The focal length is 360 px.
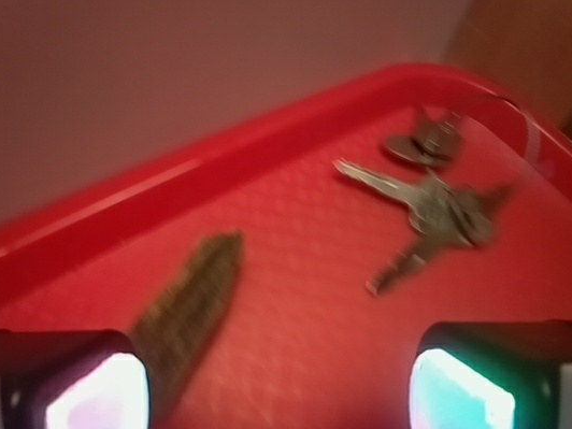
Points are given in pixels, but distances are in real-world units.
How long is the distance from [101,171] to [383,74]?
0.478 ft

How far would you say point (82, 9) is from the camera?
9.1cm

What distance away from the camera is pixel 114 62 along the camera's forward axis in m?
0.106

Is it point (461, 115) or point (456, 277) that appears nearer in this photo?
point (456, 277)

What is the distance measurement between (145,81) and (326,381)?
117 mm

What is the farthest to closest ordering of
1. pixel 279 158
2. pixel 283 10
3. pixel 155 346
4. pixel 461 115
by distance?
1. pixel 461 115
2. pixel 279 158
3. pixel 283 10
4. pixel 155 346

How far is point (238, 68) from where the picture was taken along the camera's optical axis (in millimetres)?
136

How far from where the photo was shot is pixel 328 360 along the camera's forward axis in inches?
4.70

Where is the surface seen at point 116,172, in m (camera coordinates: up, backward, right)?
(0.016, -0.133, -0.065)

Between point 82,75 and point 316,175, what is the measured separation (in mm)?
100

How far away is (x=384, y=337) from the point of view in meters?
0.126

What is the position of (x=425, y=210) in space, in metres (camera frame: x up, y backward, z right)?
(0.002, -0.156, 0.061)

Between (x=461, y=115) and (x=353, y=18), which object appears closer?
(x=353, y=18)

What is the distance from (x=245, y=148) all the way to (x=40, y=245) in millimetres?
86

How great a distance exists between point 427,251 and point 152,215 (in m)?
0.112

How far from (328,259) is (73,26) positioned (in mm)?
114

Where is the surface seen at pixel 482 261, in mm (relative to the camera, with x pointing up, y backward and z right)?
(-20, -150, 83)

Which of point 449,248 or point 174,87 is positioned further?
point 449,248

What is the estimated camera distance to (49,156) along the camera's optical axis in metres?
0.112

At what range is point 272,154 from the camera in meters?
0.160

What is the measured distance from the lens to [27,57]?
0.089 metres

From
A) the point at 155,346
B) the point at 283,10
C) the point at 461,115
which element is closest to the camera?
the point at 155,346

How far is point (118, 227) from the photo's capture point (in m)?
0.130
